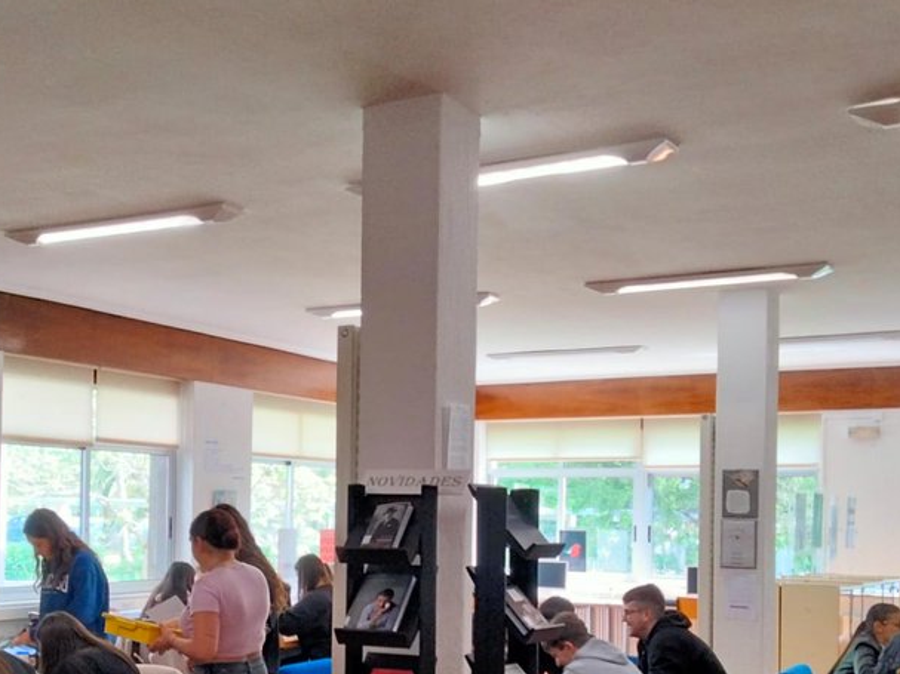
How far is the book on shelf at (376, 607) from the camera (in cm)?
419.1
